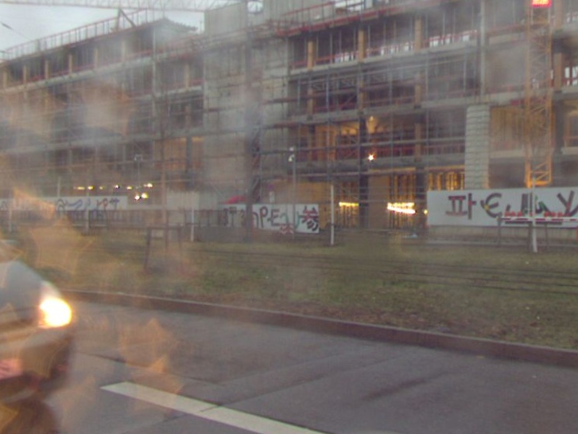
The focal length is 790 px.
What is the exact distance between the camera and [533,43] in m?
48.3

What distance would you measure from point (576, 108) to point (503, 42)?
6252 millimetres

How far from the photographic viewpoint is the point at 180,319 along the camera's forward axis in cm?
1051

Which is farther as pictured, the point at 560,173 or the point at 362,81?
the point at 362,81

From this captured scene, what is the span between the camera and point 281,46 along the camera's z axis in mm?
65804

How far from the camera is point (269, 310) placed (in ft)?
34.2

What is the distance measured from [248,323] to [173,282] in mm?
6741

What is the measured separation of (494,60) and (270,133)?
63.3 ft

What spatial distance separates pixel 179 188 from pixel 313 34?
67.9ft

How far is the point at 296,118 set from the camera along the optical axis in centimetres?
6600

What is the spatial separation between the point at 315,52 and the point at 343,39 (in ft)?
8.23

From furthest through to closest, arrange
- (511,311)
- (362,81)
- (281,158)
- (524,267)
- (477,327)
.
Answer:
(281,158), (362,81), (524,267), (511,311), (477,327)

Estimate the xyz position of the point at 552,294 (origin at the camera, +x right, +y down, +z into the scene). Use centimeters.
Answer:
(499, 141, 1474)

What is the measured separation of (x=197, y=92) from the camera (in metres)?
74.0

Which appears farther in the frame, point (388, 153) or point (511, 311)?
point (388, 153)

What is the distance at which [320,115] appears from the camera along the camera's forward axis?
68045mm

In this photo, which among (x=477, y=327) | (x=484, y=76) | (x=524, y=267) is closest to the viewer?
(x=477, y=327)

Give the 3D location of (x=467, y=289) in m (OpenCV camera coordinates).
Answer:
(3.49, 1.36, 15.28)

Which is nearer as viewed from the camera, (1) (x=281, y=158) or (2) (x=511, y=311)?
(2) (x=511, y=311)

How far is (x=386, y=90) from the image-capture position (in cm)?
5532

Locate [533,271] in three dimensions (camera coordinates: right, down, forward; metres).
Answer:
(6.48, 1.41, 20.60)

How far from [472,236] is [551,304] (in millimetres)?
32065

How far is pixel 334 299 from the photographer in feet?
43.3
